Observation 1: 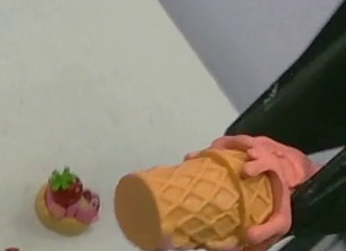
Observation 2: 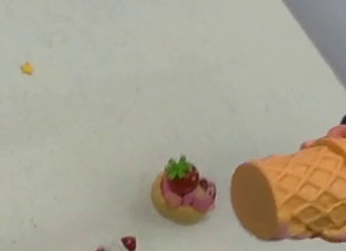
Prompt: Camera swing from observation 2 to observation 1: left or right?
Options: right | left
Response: right

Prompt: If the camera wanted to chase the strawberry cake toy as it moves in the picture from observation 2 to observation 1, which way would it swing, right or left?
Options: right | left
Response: left

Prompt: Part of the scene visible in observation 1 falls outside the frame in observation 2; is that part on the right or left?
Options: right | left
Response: right

